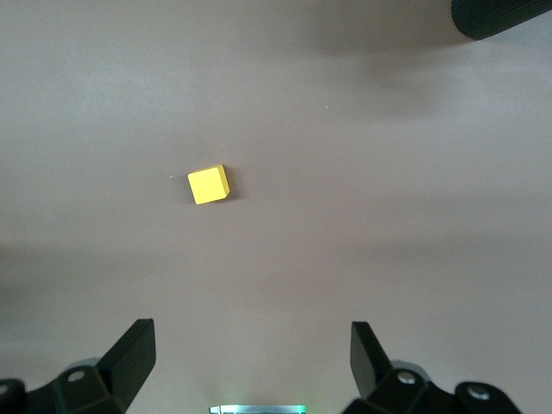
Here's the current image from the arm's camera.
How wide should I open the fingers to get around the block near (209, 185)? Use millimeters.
60 millimeters
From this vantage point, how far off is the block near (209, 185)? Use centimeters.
51 centimeters
